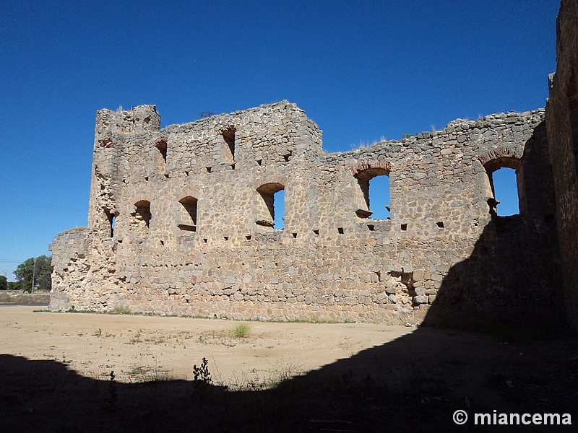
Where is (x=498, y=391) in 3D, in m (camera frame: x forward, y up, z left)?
(4.46, -1.82, -2.17)

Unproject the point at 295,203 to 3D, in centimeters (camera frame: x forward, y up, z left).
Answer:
(1247, 37, -18)

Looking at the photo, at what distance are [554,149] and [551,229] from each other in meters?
1.72

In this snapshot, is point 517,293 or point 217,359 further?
point 517,293

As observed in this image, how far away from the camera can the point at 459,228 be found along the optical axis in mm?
10102

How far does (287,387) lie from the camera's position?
4.45 meters

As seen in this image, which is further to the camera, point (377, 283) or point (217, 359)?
point (377, 283)

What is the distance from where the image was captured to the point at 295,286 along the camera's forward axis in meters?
12.0

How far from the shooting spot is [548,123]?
9.10 meters

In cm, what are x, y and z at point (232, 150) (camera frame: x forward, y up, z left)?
(1485, 229, 196)

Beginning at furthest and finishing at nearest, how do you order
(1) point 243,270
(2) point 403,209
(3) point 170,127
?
(3) point 170,127 > (1) point 243,270 > (2) point 403,209

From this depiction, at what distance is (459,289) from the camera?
32.5 feet

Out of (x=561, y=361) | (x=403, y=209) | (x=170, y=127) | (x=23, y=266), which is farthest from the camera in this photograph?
(x=23, y=266)

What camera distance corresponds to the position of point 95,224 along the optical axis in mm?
15906

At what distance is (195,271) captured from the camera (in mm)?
13742

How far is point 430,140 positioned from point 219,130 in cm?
694

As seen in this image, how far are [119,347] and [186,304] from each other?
648 cm

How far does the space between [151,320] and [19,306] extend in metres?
12.0

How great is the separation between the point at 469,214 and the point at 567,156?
2969 millimetres

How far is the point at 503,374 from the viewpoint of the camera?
5.09 metres

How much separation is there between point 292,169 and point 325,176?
3.65ft

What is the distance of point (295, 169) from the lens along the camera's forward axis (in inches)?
496

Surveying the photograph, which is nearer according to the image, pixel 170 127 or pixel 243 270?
pixel 243 270
